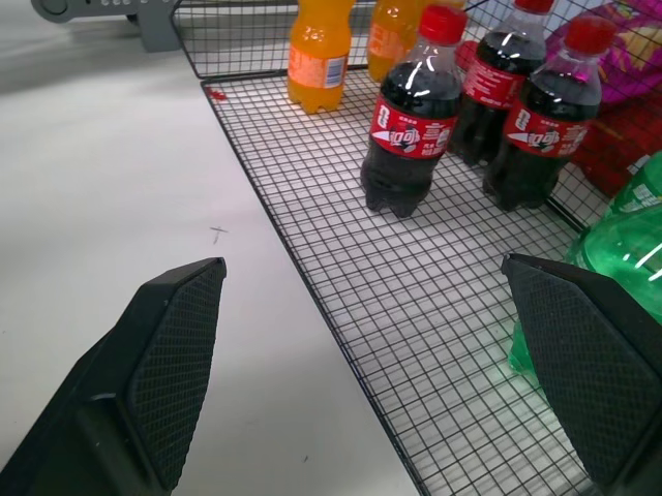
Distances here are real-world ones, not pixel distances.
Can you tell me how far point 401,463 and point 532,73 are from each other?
29.6cm

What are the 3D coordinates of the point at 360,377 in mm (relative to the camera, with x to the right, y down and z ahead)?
(22, 83, 255)

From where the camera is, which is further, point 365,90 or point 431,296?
point 365,90

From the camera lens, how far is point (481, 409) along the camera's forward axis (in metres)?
0.25

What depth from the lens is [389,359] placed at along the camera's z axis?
0.879ft

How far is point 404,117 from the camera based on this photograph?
0.946 feet

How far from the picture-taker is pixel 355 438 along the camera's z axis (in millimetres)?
230

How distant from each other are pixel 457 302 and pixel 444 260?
40 mm

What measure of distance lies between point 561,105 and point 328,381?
25.9 centimetres

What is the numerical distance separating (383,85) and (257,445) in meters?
0.25

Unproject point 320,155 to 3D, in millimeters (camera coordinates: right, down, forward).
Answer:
(-5, -91, 409)

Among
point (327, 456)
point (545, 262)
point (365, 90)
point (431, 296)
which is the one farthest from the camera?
point (365, 90)

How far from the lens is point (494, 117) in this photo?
1.207ft

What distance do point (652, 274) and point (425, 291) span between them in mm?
146

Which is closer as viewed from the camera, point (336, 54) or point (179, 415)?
point (179, 415)

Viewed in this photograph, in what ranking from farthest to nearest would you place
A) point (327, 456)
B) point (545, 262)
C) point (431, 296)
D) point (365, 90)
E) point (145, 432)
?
point (365, 90), point (431, 296), point (327, 456), point (545, 262), point (145, 432)

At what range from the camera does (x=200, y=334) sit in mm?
84

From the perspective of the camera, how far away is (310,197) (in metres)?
0.36

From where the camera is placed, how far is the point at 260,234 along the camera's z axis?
328mm

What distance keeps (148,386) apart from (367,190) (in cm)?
29.9

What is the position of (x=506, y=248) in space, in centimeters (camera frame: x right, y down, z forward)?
(15.6, 0.2, 35.1)

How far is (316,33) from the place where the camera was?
38.9cm
